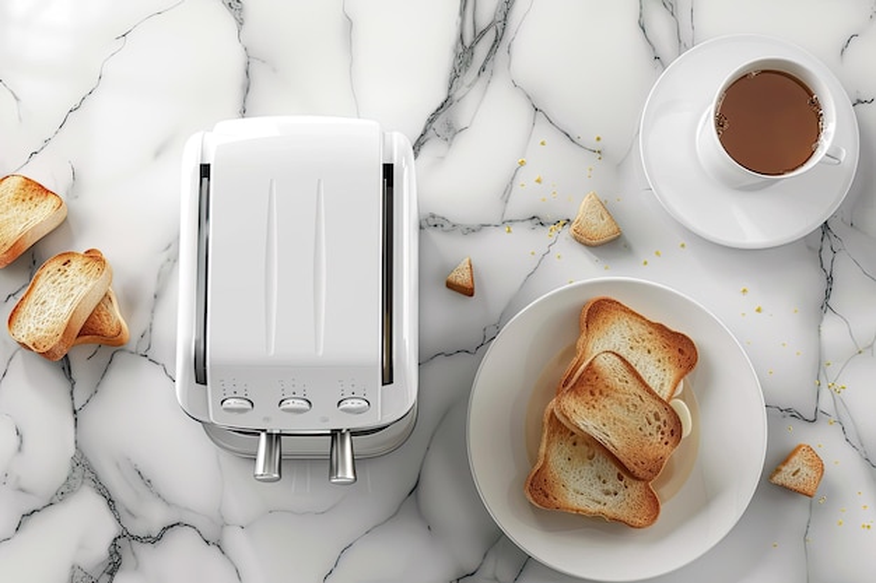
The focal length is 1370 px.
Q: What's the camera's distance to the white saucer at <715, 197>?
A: Roughly 1073 millimetres from the viewpoint.
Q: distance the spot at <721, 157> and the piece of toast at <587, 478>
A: roughly 264 millimetres
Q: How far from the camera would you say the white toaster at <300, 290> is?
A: Roughly 881 millimetres from the viewpoint.
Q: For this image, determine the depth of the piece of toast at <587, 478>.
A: Approximately 1046 millimetres.
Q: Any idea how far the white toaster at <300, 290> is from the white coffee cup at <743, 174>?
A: Roughly 363 millimetres in a straight line.
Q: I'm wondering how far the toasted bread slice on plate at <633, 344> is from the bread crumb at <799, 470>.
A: I get 174 millimetres.
